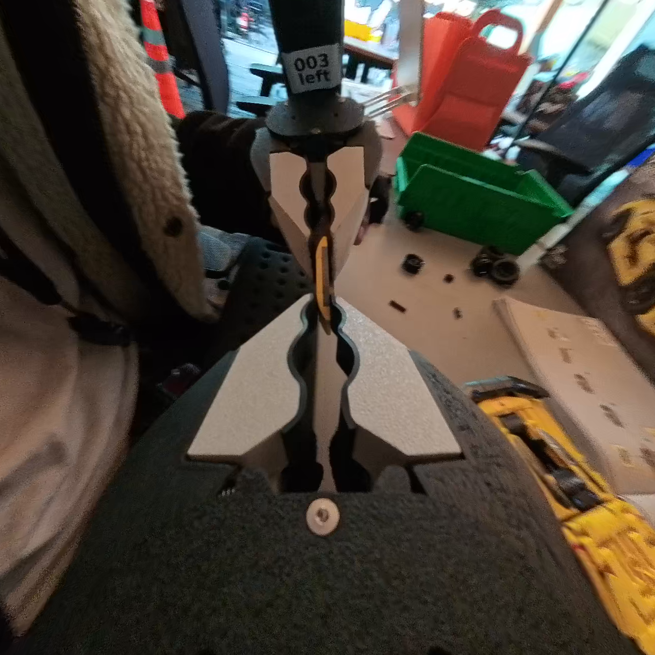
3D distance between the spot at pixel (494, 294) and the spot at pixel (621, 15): 6.417 m
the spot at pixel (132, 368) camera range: 0.224 m
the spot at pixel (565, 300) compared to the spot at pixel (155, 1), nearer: the spot at pixel (565, 300)
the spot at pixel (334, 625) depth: 0.038 m
